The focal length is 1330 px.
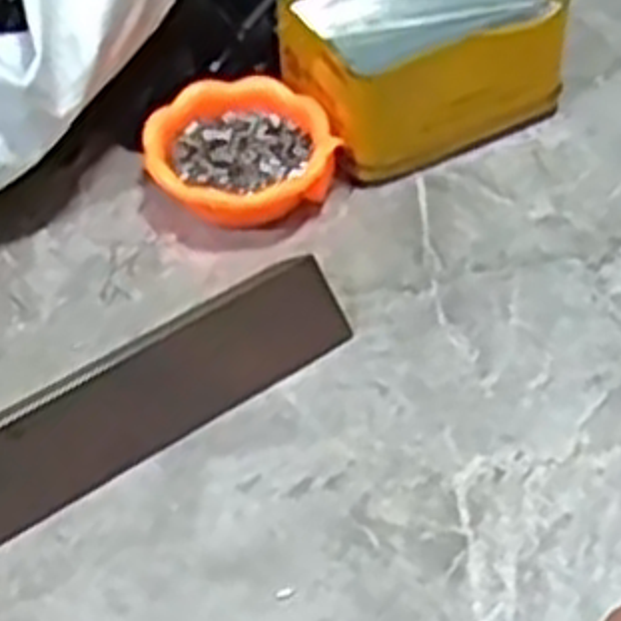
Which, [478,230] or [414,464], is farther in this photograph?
[478,230]

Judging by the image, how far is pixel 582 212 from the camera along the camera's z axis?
0.567 metres

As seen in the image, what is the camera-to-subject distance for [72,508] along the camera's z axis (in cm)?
47.4

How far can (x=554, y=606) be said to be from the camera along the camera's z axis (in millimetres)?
439

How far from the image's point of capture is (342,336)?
51.9cm

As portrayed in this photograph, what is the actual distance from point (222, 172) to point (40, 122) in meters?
0.086

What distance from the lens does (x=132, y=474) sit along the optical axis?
0.482 metres

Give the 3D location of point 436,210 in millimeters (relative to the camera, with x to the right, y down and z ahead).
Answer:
(54, -43, 574)

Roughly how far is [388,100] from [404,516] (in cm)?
18.4

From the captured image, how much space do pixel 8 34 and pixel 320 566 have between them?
0.246 meters

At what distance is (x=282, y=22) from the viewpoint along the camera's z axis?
0.588m

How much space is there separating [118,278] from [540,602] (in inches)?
8.66

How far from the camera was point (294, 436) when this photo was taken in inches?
19.35

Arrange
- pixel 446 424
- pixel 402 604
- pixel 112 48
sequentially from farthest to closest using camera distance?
1. pixel 112 48
2. pixel 446 424
3. pixel 402 604

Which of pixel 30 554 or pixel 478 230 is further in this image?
pixel 478 230

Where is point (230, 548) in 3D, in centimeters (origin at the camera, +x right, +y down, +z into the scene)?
(-2.8, 8.2, 45.9)

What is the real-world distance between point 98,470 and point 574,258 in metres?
0.213

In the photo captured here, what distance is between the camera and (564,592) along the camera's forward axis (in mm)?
442

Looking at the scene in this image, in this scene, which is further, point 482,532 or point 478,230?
point 478,230

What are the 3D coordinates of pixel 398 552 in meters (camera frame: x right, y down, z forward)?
(0.030, 0.083, 0.456)

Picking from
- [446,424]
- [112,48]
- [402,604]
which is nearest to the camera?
[402,604]

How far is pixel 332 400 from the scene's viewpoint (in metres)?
0.502

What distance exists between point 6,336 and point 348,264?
0.459 feet
